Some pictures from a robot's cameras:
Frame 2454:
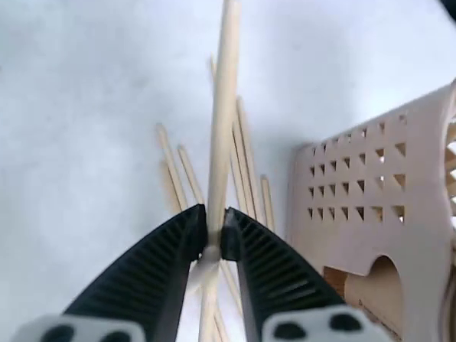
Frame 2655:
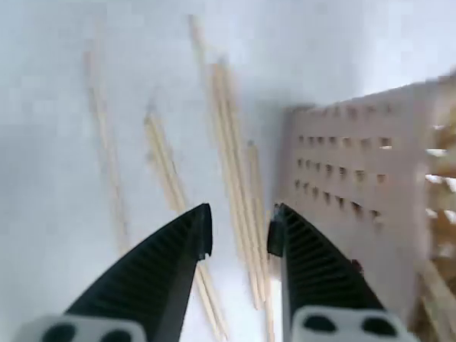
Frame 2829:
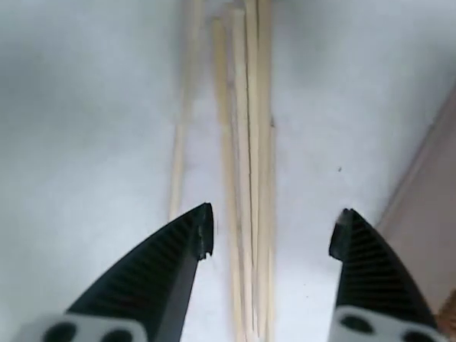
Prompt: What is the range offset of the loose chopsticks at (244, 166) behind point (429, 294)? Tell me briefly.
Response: 4.4 cm more distance.

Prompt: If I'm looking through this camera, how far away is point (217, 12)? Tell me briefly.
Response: Around 15.8 cm.

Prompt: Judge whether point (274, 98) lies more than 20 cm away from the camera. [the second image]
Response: Yes.

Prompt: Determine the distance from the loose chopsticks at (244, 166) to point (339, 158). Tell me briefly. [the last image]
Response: Somewhere around 5.3 cm.

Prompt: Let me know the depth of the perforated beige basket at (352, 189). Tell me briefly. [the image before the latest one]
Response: That's 16.8 cm.

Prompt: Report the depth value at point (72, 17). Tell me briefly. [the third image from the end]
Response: The depth is 26.0 cm.

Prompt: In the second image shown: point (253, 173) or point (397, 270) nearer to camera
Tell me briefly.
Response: Should be point (397, 270).

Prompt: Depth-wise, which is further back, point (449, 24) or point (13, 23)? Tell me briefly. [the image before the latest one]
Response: My answer is point (449, 24).

